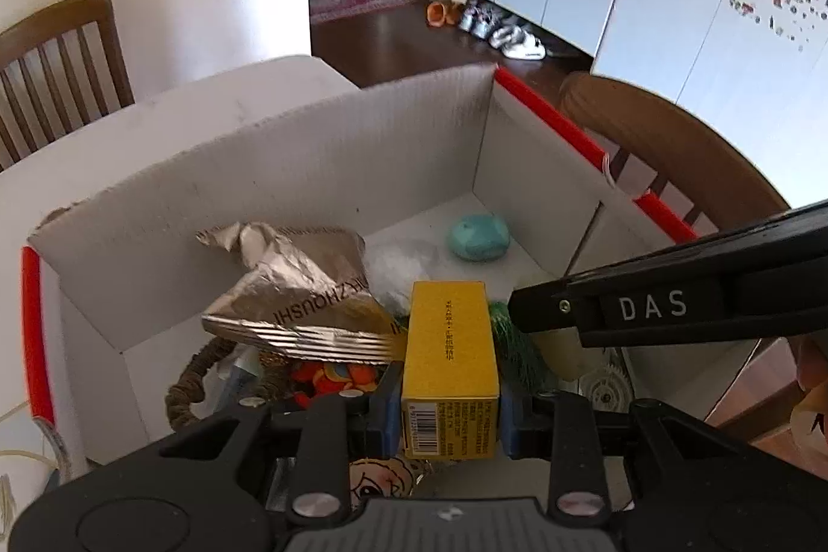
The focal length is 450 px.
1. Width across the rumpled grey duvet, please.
Can't see any rumpled grey duvet.
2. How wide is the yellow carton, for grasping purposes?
2.8 cm.
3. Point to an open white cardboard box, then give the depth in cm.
x=310, y=164, 22.9 cm
